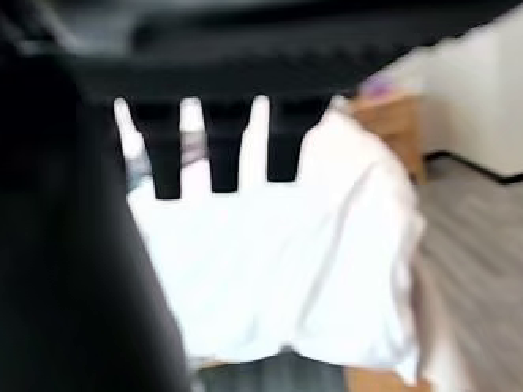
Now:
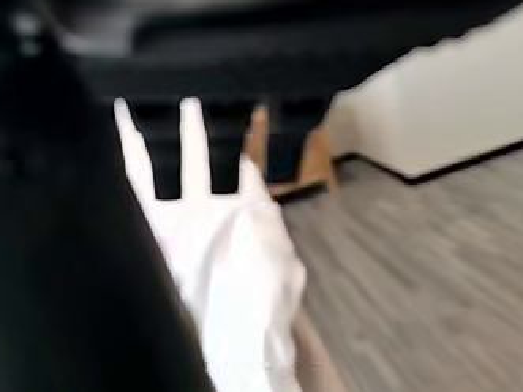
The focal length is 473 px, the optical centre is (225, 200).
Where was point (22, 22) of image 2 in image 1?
on the gripper
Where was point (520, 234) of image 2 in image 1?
out of view
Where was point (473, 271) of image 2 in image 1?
out of view
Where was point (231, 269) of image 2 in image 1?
[365, 211]
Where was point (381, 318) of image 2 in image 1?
[464, 296]
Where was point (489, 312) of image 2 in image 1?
out of view
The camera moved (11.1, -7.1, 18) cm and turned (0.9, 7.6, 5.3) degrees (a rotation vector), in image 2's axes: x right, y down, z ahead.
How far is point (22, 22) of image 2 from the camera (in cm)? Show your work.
Same point in image 1: it moves with the camera, so can't triangulate
Estimated depth ≈ 5.6 cm
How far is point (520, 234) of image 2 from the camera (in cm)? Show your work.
Same point in image 1: out of view, so can't triangulate
Estimated depth ≈ 138.0 cm
